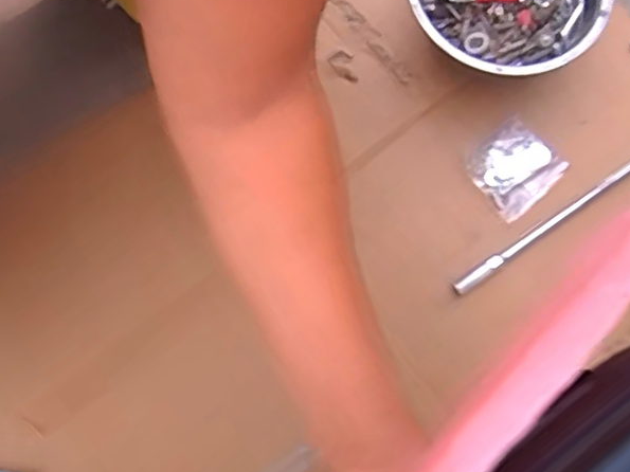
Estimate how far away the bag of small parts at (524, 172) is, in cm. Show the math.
Edges: (484, 195), (544, 141)
Actual span ~ 7.6 cm
Span in pixels = sqrt((544 - 484)**2 + (195 - 141)**2) = 81 px
Focal length ~ 650 px
Distance from the camera = focal length * actual span / span in pixels = 650 * 7.6 / 81 = 61.0 cm
